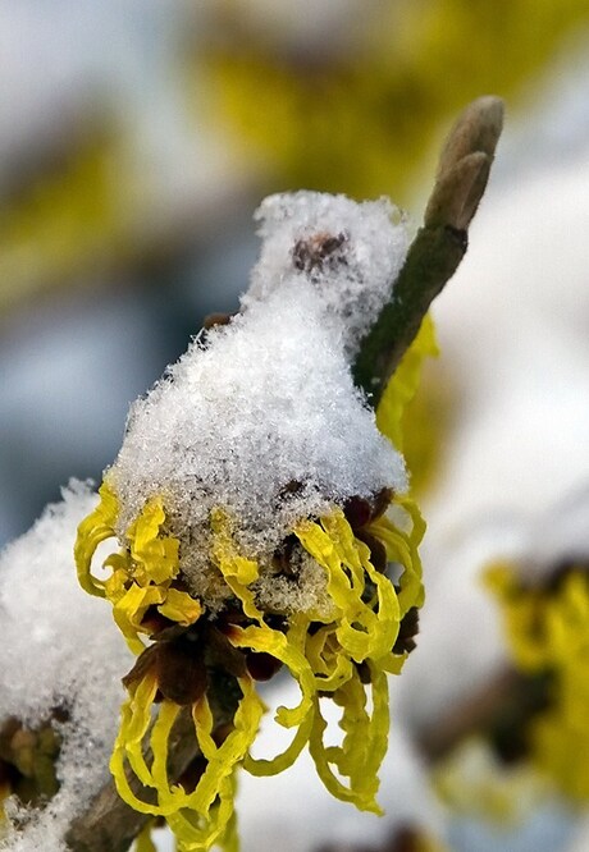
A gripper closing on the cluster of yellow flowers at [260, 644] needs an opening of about 0.023 m.
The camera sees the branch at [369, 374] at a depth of 0.095 m.
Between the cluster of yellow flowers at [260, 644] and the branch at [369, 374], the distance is 0.020 m.
